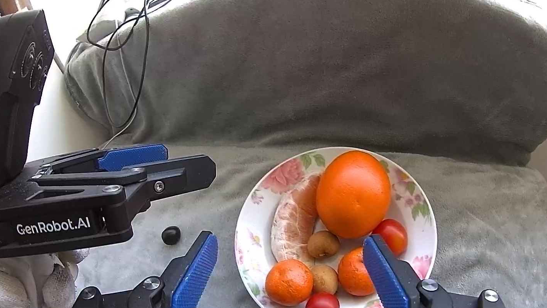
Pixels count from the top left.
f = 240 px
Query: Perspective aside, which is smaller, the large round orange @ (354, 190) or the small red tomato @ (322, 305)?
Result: The small red tomato.
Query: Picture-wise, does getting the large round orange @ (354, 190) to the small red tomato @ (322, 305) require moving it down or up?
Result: Down.
